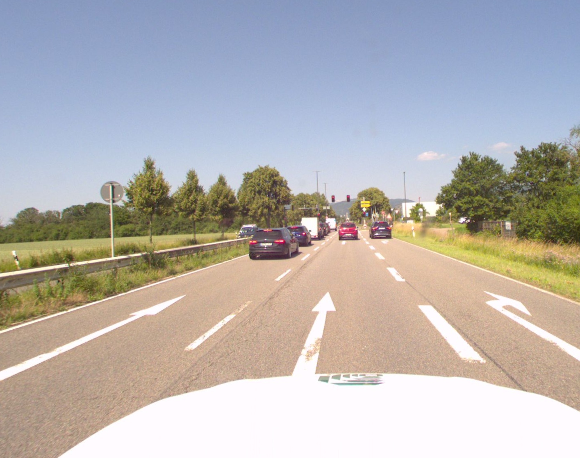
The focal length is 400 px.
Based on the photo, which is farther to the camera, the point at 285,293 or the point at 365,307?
the point at 285,293

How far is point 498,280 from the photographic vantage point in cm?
953

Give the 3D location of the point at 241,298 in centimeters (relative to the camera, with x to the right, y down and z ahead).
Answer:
(-97, 144, 854)

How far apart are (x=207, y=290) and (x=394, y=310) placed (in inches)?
190

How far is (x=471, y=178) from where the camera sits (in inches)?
1606

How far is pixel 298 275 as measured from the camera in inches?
476

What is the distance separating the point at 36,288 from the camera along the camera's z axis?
8.24 meters

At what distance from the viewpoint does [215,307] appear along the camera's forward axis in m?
7.83

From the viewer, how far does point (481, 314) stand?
604 centimetres

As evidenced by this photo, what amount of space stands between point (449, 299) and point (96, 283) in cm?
765

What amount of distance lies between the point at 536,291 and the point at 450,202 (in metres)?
37.8

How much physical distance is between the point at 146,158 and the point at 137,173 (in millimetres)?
1869

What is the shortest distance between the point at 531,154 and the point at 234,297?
44.2 meters

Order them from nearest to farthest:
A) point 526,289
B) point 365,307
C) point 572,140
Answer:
point 365,307 < point 526,289 < point 572,140

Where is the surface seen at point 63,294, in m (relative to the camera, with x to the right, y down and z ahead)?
(-4.43, 1.29, 8.65)

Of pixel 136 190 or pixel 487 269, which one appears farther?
pixel 136 190

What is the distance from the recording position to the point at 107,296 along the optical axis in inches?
380

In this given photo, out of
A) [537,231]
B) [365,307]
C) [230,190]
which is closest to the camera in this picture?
[365,307]

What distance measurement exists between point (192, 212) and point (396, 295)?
166 ft

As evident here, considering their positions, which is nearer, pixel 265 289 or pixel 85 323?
pixel 85 323

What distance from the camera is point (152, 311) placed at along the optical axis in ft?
25.5

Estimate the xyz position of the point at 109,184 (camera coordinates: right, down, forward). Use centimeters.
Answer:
(-481, -118, 1156)

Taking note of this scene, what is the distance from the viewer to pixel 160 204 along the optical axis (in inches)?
1742
